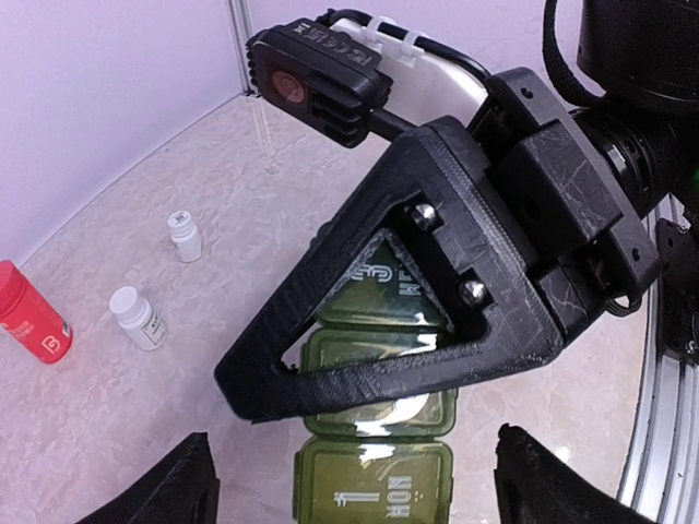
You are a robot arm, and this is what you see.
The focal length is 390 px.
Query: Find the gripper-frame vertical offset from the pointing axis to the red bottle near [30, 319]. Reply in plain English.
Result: The TCP, moving up or down in the gripper's own frame to center on the red bottle near [30, 319], needs to go 7.7 centimetres down.
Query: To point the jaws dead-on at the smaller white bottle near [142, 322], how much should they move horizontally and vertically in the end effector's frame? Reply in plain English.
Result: To line the gripper up with the smaller white bottle near [142, 322] in its own frame, it should move 17.5 centimetres left and 8.5 centimetres down.
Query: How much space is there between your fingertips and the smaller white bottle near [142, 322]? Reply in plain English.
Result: The smaller white bottle near [142, 322] lies roughly 26.3 centimetres from the fingertips.
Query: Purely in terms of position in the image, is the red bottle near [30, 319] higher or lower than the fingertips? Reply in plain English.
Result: In the image, the red bottle near [30, 319] appears higher than the fingertips.
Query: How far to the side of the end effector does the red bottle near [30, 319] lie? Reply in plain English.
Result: Laterally, the red bottle near [30, 319] lies away from the gripper tips by 29.5 centimetres left.
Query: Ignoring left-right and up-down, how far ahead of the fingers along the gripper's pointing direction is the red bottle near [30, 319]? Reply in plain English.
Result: The forward distance from the fingertips along the gripper's pointing direction to the red bottle near [30, 319] is 15.5 centimetres.
